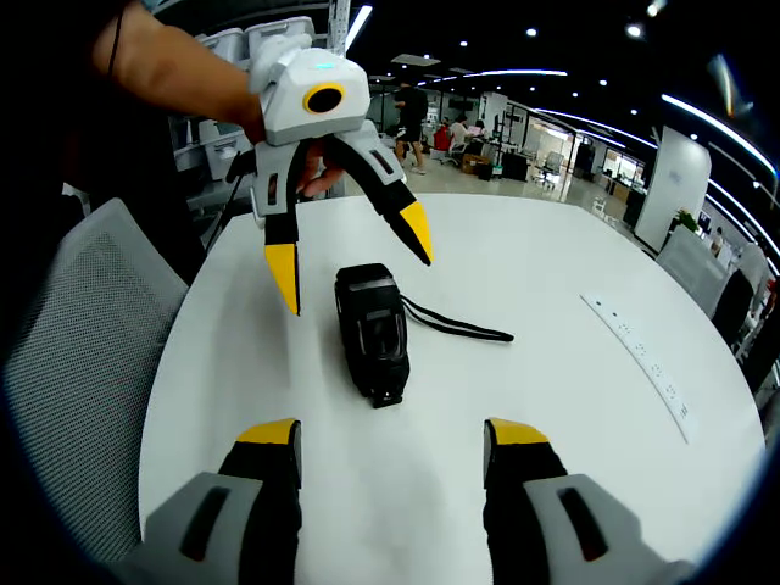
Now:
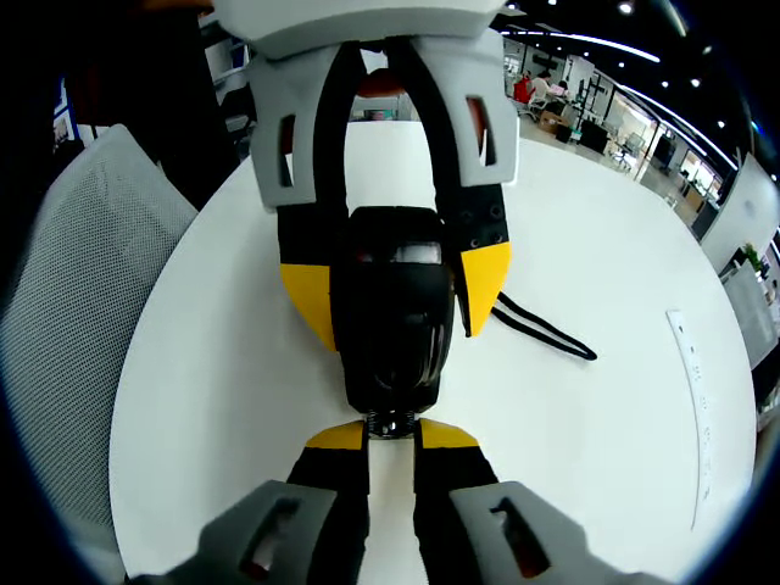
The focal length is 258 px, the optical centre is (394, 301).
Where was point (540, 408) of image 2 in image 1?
[477, 376]
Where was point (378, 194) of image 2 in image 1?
[334, 263]
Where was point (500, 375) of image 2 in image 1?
[442, 362]
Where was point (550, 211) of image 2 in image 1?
[464, 250]
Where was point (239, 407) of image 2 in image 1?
[268, 417]
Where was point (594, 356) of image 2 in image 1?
[512, 337]
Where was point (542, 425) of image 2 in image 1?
[483, 386]
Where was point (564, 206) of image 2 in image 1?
[477, 243]
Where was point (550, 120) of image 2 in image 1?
[471, 161]
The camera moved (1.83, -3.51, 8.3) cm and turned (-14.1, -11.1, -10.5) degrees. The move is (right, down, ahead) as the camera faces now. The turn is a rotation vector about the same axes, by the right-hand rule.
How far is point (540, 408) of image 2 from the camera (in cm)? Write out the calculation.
In image 1: (477, 376)
Lens distortion: too large to triangulate
Depth by eye ≈ 13.2 cm
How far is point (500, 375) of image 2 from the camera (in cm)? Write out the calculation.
In image 1: (442, 362)
Lens distortion: too large to triangulate
Depth by eye ≈ 14.6 cm
